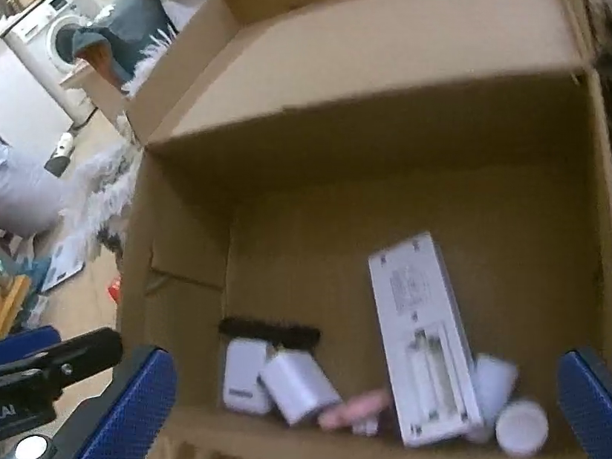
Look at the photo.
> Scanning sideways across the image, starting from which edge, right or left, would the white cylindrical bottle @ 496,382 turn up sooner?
right
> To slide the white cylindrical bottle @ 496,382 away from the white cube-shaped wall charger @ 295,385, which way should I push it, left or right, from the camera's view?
right
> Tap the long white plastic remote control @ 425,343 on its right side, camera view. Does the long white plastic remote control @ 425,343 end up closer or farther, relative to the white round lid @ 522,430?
farther
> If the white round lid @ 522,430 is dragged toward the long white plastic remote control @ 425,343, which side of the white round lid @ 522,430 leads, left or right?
left
